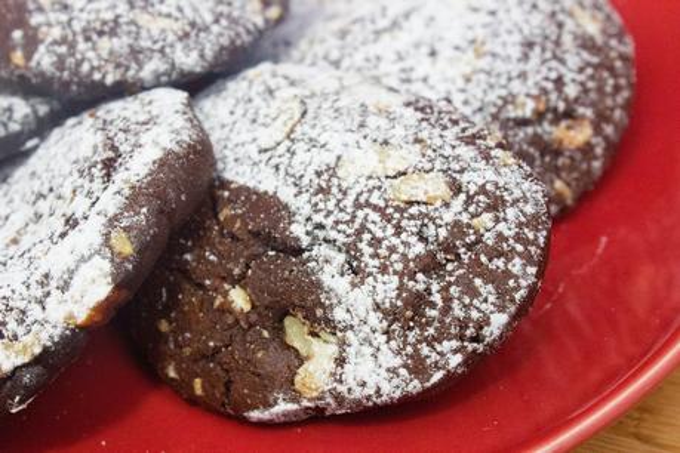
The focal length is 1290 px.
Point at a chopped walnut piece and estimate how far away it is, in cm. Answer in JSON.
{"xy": [421, 188], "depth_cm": 22.6}
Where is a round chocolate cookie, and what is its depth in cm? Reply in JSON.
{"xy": [340, 249], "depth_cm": 22.4}
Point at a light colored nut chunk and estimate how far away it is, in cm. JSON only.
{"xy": [311, 356], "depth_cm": 22.3}
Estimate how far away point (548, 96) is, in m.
0.262
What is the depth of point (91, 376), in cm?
24.3
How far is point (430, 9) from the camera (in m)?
0.275
